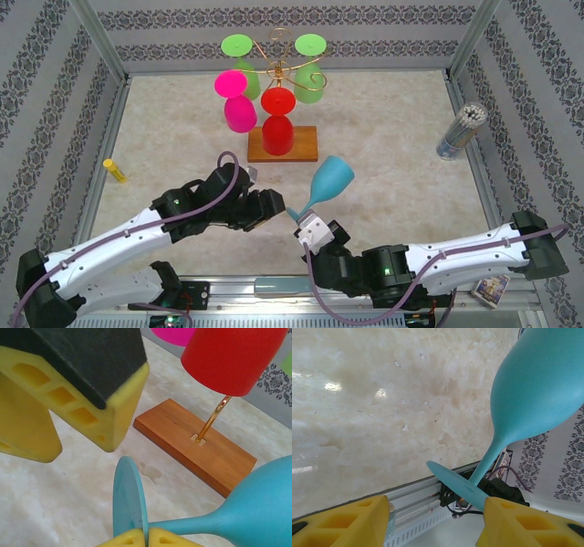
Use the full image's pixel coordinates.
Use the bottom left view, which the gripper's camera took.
Guess how far the spot at (13, 396) is from the lens.
(A) 0.32 m
(B) 0.08 m
(C) 0.13 m
(D) 0.20 m
C
Guess how far the spot at (21, 389) is from the lens.
(A) 0.13 m
(B) 0.24 m
A
Guess how far the spot at (156, 350) is from the lens.
(A) 7.34 m
(B) 3.40 m
(C) 0.73 m
(D) 1.57 m
C
Guess how far the spot at (182, 331) is from the lens.
(A) 0.57 m
(B) 0.18 m
(C) 0.32 m
(D) 0.10 m
C
Guess how far the spot at (270, 457) is from the lens.
(A) 0.25 m
(B) 0.51 m
(C) 0.36 m
B
Guess how far the spot at (50, 337) is from the lens.
(A) 0.06 m
(B) 0.03 m
A
Next, the distance between the spot at (50, 337) and the spot at (13, 396).
(A) 0.17 m
(B) 0.08 m
(C) 0.38 m
(D) 0.04 m
B
